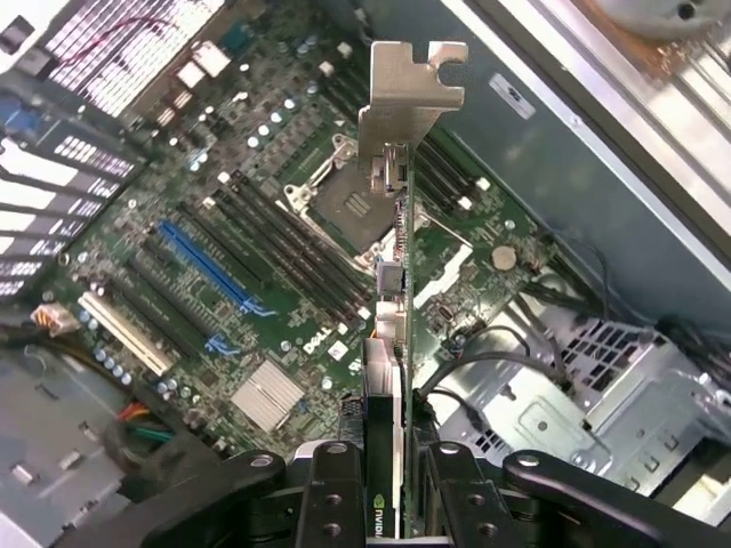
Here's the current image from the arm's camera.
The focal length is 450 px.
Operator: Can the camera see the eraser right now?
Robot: Nope
Operator: Pixel <99, 317> and the motherboard located at <263, 263>: distance?
Robot: I get 13.0 centimeters.
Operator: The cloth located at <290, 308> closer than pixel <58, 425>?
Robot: The camera can't see the cloth from here.
